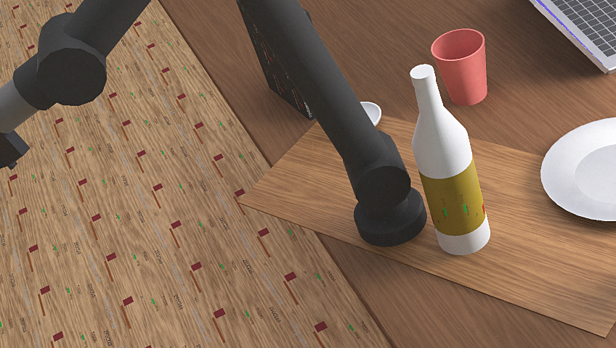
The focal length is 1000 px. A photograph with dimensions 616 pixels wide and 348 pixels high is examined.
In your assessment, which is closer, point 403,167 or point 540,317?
point 540,317

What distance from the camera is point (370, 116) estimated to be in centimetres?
171.7

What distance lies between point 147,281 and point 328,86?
64.58 inches

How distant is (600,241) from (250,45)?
2.963 ft

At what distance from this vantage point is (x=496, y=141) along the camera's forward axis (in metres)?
1.590

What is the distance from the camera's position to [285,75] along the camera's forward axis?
174.5cm

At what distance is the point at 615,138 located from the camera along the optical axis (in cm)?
150.2

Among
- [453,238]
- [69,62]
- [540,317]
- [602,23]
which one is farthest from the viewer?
[602,23]

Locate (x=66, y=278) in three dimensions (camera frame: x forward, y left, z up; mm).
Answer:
(2928, 709, -306)

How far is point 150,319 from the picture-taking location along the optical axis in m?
2.700

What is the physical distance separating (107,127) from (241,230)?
33.53 inches

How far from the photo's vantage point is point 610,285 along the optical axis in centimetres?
130.9

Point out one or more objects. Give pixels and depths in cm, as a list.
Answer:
- cup (463, 71): 161.8 cm

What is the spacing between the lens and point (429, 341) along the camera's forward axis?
132.8 cm

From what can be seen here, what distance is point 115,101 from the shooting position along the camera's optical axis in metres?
3.589

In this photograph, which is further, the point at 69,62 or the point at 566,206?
the point at 566,206

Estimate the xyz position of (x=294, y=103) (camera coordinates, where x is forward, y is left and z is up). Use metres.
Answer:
(1.794, 0.024, 0.127)

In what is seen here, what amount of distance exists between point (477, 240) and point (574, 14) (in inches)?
22.31
